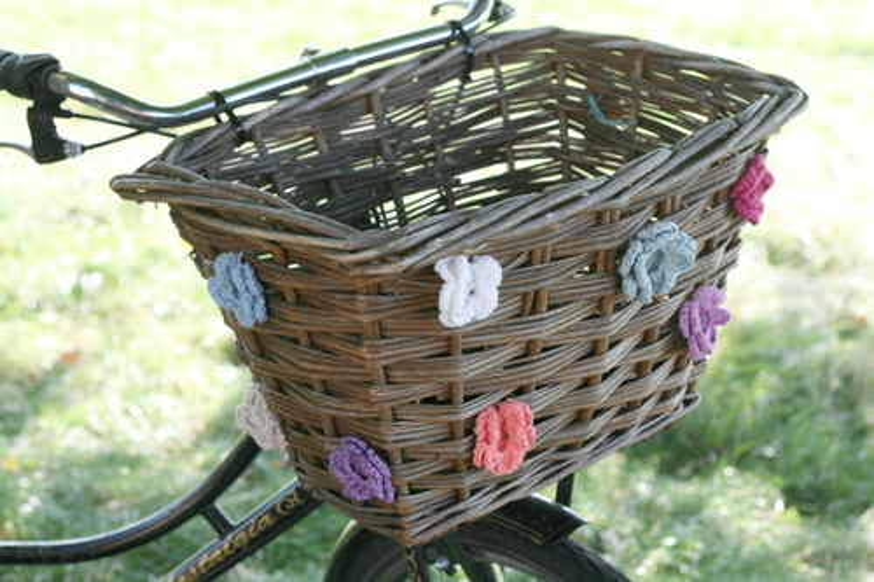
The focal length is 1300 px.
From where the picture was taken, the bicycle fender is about 35.9 inches away.
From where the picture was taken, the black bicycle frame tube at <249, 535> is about 40.8 inches away.
